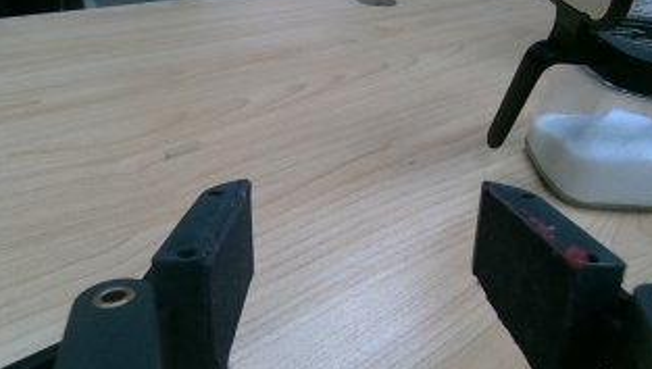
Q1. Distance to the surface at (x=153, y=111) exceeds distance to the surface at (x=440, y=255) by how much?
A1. Close to 8.2 centimetres.

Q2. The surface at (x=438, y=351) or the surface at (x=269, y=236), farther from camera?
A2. The surface at (x=269, y=236) is the farther one.

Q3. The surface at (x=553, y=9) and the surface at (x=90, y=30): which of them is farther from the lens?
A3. That's the surface at (x=553, y=9).

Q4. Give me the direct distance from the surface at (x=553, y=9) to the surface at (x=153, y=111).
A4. Approximately 51.0 centimetres.

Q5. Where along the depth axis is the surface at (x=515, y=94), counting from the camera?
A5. It's 23.3 centimetres away.

